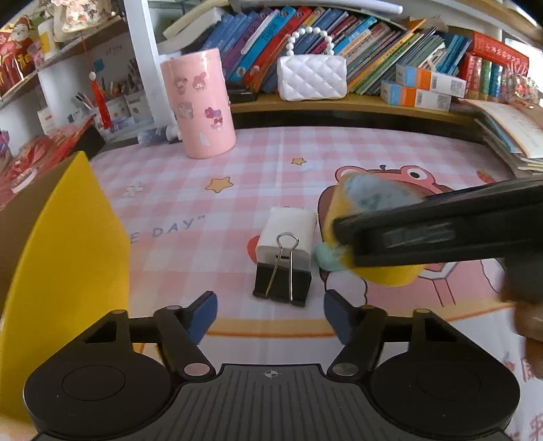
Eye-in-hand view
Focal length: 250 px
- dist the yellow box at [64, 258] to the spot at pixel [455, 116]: 62.0 cm
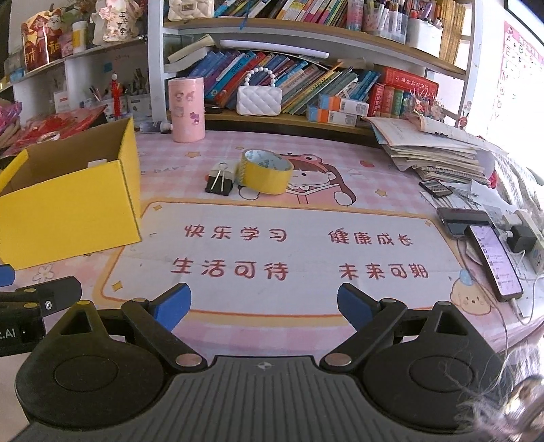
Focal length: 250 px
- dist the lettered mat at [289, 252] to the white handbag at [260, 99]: 50.8 cm
